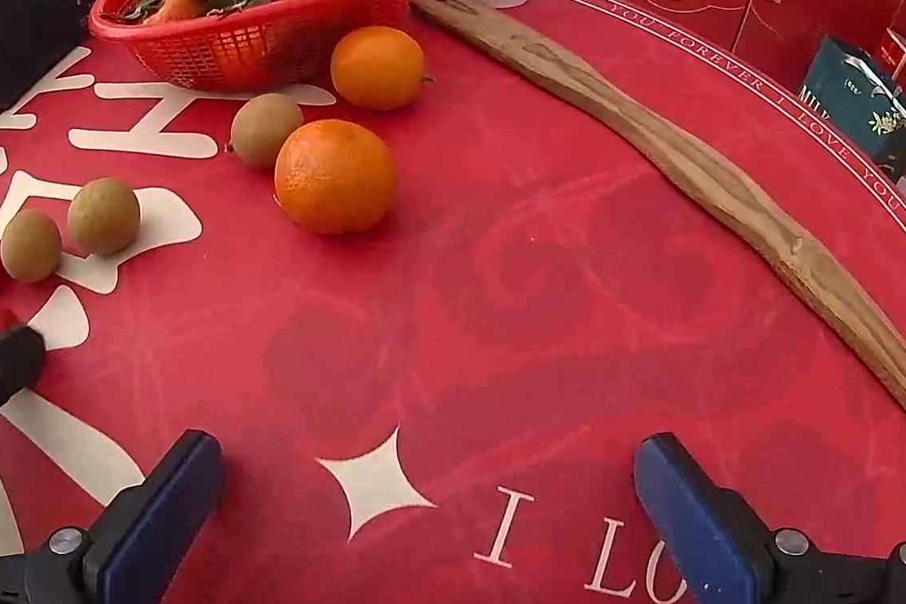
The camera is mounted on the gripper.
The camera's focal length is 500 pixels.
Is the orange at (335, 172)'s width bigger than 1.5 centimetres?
Yes.

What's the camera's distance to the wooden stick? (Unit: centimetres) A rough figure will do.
16

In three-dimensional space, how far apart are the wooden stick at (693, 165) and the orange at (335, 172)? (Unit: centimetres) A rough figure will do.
13

